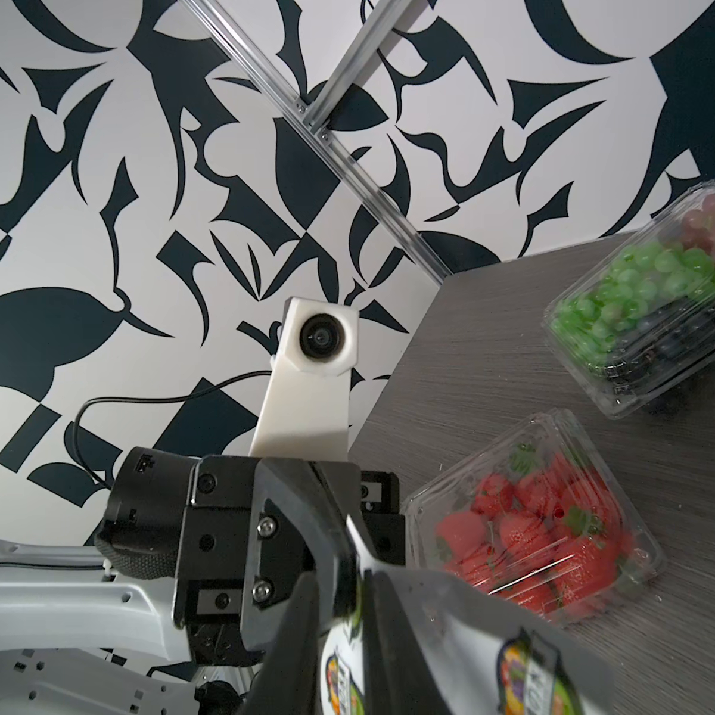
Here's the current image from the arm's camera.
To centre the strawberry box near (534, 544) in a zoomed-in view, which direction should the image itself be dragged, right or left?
Left

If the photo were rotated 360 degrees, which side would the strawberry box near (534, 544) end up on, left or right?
Right

